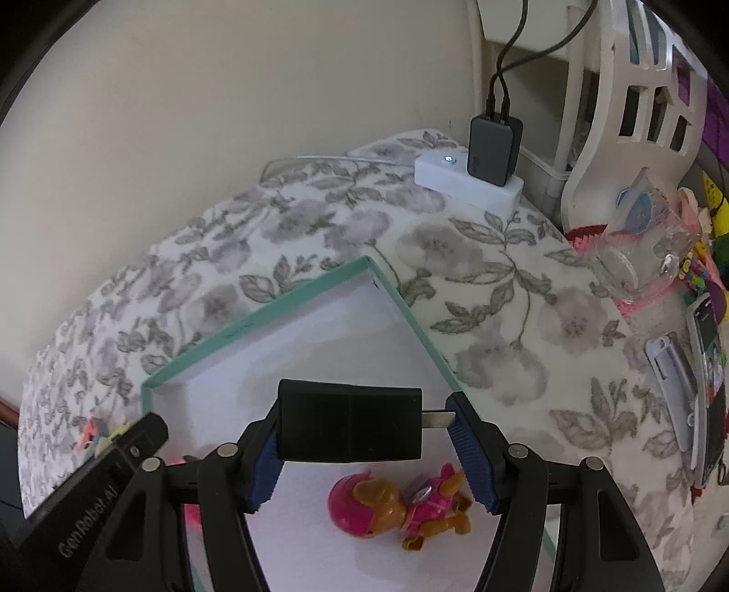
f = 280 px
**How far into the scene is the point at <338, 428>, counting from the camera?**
8.5 centimetres.

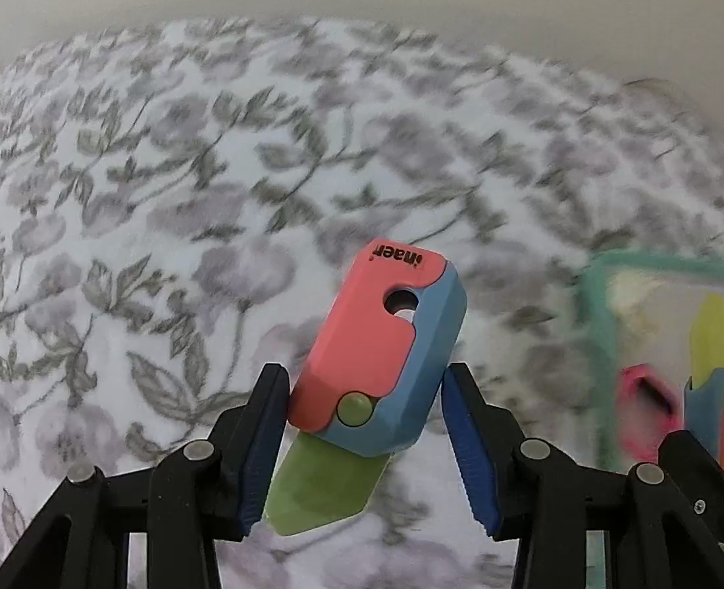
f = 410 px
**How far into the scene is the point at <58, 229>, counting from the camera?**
26.8 centimetres.

